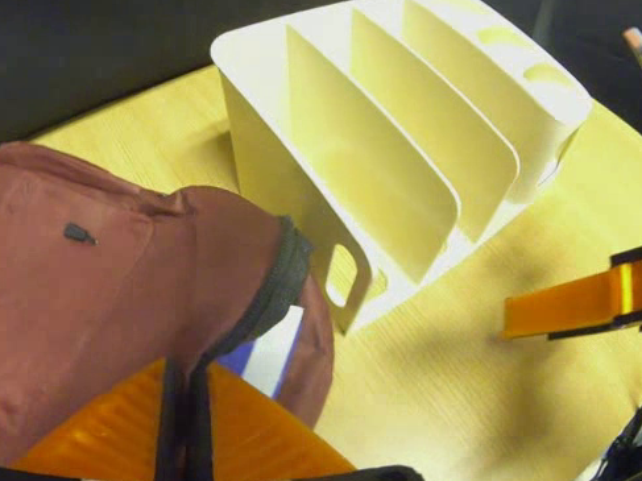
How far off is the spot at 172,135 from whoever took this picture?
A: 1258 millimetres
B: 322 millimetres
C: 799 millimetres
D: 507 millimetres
D

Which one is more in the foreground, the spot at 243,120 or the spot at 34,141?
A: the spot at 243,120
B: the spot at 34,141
A

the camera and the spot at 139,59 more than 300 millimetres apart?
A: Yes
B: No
A

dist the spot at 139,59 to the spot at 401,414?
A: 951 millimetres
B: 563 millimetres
B

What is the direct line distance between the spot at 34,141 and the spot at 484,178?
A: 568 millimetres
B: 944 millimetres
A

